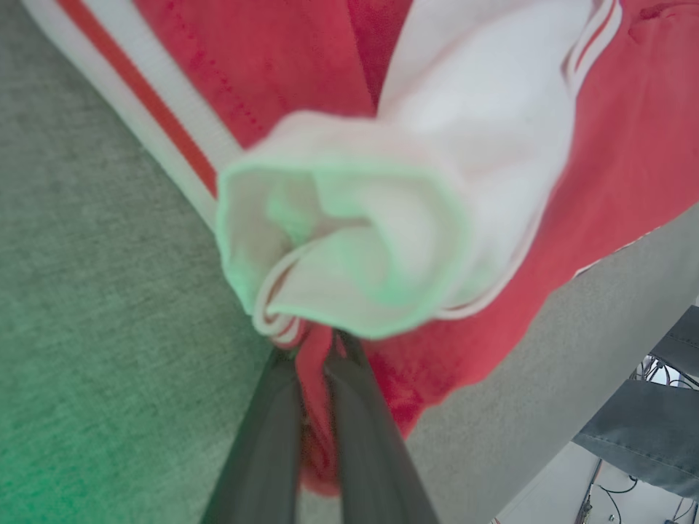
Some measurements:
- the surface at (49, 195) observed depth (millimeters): 66
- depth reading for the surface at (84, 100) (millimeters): 66
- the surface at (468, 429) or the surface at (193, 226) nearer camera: surface at (193, 226)
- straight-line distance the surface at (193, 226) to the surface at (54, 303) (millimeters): 32
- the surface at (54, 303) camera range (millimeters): 69
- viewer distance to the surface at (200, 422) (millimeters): 91
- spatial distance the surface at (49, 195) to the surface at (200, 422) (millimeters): 64
